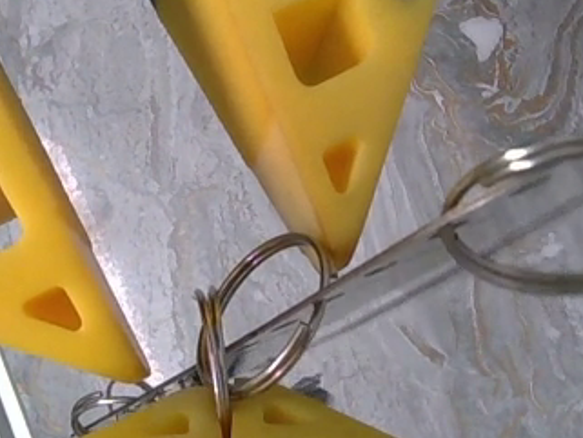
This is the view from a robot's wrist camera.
- When you look at this picture and think about how far things are from the camera, which would you say is nearer, the spot at pixel (104, 353) or the spot at pixel (565, 140)?
- the spot at pixel (104, 353)
- Check whether the distance from the camera to the spot at pixel (469, 115) is below 80 centimeters. (Y/N)
- Y
- Compute the depth of the spot at pixel (149, 91) in camera coordinates. Use centimeters.
- ~36.8 centimeters
- From this vantage point, how far off is the spot at pixel (569, 206)? Use centimeters.
- ~33.3 centimeters
- please estimate depth for the spot at pixel (213, 149)
Use centimeters.
- ~36.0 centimeters
- Estimate how far the spot at pixel (469, 115) lies from the spot at pixel (149, 91) in the physical scene. Use centimeters.
- ~16.2 centimeters
- How far is the spot at pixel (404, 349) from where the picture was taken? Use centimeters.
- ~33.9 centimeters
